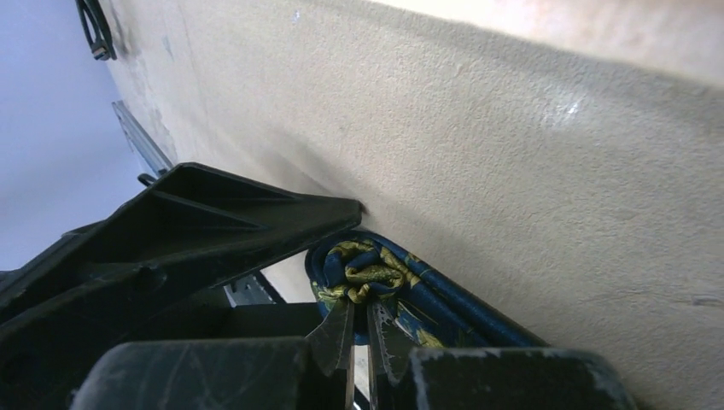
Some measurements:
Which one is closer up, the spot at pixel column 667, row 105 or the spot at pixel column 103, row 55? -> The spot at pixel column 667, row 105.
In three-dimensional space, how far apart are the spot at pixel column 353, row 191 and the roll at column 367, row 269, in millimeters? -> About 34 millimeters.
Which is closer: the roll at column 367, row 269, the spot at pixel column 347, row 20? -> The spot at pixel column 347, row 20.
The spot at pixel column 96, row 250 closer than the spot at pixel column 353, row 191? Write 1 for yes and 0 for no. -> 1
depth from camera for the spot at pixel column 171, row 52
In millimeters, please. -> About 274 millimeters.
Is the spot at pixel column 265, row 67 more distant from the camera than 400 millimeters? Write 1 for yes and 0 for no. -> 0
How long would a straight line from the spot at pixel column 265, row 67 to the spot at pixel column 347, row 20 be, in millimeters? -> About 70 millimeters.
